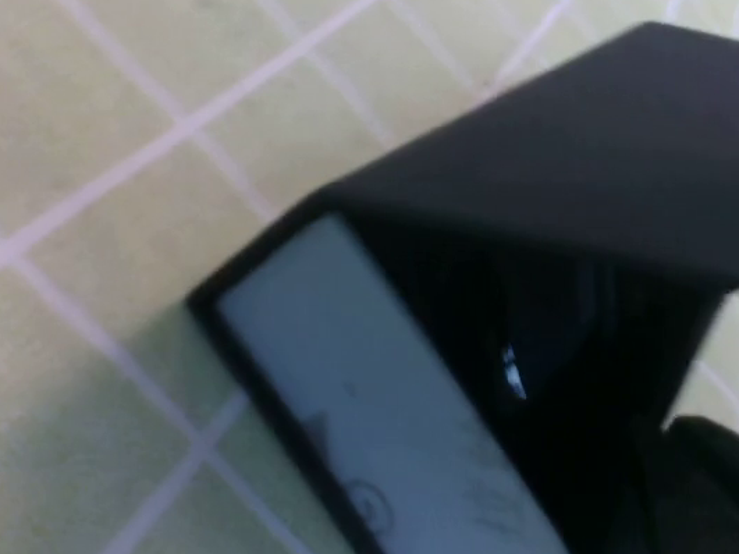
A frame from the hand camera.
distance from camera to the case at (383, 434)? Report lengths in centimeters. roughly 12.2 cm
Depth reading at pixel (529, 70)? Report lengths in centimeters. roughly 25.6 cm
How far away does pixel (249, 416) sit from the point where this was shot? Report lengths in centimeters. roughly 13.1 cm
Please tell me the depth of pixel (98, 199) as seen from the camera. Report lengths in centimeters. roughly 13.2 cm
